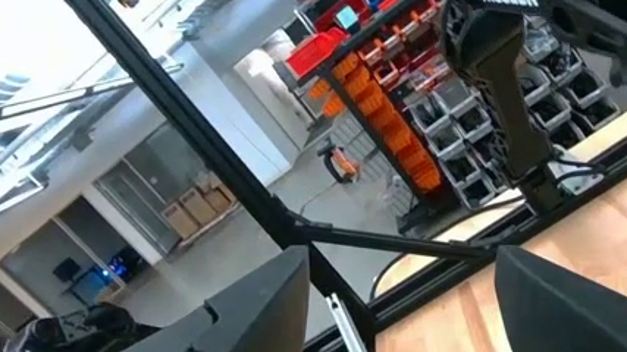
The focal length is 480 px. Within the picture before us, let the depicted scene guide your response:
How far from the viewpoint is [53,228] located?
5308 mm

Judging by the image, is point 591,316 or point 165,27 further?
point 165,27

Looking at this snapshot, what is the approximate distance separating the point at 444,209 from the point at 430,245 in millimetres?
2115

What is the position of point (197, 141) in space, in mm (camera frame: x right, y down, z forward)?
(-169, -51, 716)

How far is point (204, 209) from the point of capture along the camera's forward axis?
5447mm

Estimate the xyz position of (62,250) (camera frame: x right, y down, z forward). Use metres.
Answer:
(-2.694, 0.803, 5.324)

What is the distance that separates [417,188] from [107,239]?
12.951 feet

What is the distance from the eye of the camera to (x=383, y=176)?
2983 mm

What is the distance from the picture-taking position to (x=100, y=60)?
189.99 inches

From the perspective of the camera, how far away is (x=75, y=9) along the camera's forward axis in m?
0.67

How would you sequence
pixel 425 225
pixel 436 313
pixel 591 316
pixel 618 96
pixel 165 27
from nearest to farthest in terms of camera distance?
1. pixel 591 316
2. pixel 436 313
3. pixel 618 96
4. pixel 425 225
5. pixel 165 27

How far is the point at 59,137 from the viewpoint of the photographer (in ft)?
17.14

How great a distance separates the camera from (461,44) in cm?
46.1

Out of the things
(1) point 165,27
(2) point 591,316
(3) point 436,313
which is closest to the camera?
(2) point 591,316

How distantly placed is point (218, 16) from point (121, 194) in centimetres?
220.1

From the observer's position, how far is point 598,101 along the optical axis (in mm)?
2133

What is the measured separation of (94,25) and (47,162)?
525.3 centimetres

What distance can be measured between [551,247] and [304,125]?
15.551 feet

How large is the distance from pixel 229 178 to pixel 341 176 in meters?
3.99

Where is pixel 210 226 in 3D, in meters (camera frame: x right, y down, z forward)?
(-1.159, 0.581, 5.530)

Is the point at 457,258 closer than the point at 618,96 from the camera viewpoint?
Yes

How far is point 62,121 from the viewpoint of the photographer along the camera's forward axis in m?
5.15

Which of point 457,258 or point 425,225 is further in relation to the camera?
point 425,225
